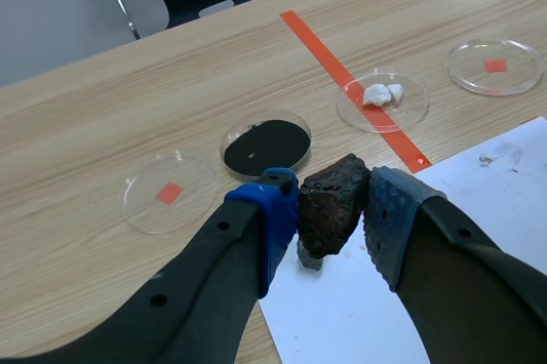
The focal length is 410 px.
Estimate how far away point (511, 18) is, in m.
0.47
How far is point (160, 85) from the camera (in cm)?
48.1
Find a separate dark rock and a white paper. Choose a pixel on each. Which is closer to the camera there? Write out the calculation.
Separate dark rock: pixel (334, 194), depth ≈ 14.1 cm
White paper: pixel (534, 192), depth ≈ 32.0 cm
Compare the depths: 14.1 < 32.0
Closer to the camera: separate dark rock
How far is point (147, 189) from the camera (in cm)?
38.0
